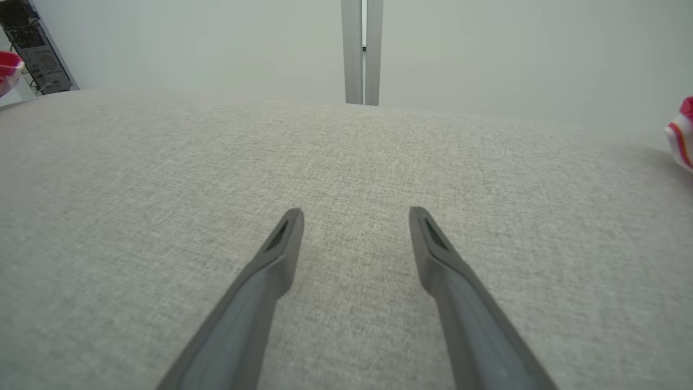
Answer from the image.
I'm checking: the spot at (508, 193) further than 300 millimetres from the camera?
no
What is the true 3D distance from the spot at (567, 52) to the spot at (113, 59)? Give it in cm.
116.0 centimetres
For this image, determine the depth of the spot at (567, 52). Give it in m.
0.431 metres
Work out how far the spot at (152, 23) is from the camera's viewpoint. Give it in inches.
26.2 inches
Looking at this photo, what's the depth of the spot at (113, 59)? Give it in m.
0.791 metres
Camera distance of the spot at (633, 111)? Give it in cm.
44.6 centimetres
